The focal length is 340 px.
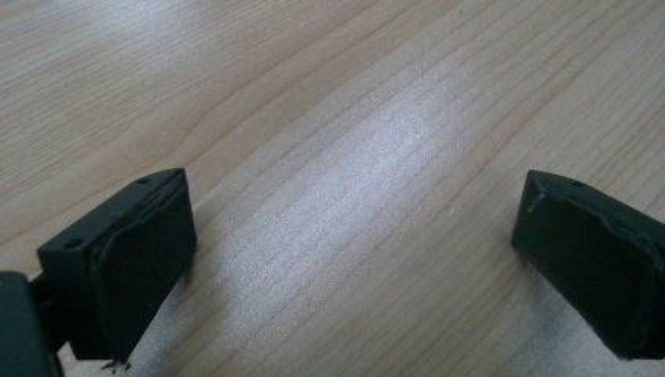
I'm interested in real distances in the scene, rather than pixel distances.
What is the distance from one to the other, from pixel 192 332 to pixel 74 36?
11.8 centimetres

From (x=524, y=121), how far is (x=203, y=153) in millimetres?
109

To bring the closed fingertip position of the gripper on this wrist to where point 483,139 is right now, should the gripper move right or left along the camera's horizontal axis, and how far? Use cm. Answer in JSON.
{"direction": "right", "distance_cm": 4.1}

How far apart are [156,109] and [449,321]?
0.114 m

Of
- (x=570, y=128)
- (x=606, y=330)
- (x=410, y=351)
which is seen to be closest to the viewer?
(x=606, y=330)

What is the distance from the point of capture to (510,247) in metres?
0.100

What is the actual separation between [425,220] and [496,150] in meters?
0.036

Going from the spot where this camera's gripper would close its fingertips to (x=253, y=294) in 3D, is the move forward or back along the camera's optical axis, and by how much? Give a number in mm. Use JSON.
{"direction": "back", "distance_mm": 18}

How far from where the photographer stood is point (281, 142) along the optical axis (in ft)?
0.366

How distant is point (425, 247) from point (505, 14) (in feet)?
0.341

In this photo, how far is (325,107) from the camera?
11.7cm

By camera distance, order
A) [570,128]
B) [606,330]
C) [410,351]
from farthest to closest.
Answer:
[570,128] → [410,351] → [606,330]

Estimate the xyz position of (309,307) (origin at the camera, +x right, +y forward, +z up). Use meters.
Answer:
(-0.006, 0.092, -0.032)

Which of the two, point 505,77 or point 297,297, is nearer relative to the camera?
point 297,297

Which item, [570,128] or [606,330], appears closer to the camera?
[606,330]

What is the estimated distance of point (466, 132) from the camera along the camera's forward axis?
11.5 centimetres

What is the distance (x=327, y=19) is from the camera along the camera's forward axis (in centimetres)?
13.3

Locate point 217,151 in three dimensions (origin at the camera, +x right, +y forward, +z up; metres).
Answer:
(-0.037, 0.110, 0.012)

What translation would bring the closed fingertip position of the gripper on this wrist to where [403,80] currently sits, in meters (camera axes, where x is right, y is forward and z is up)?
(0.016, 0.011, 0.041)

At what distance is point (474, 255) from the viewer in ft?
0.324

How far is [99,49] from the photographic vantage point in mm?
125

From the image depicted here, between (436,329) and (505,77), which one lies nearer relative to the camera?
(436,329)

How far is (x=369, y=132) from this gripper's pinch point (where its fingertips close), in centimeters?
2.1

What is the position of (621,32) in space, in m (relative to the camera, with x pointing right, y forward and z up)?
(0.115, 0.134, 0.062)

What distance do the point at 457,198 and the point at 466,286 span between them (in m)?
0.026

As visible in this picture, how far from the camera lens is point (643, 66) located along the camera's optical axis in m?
0.128

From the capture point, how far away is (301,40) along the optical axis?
129 millimetres
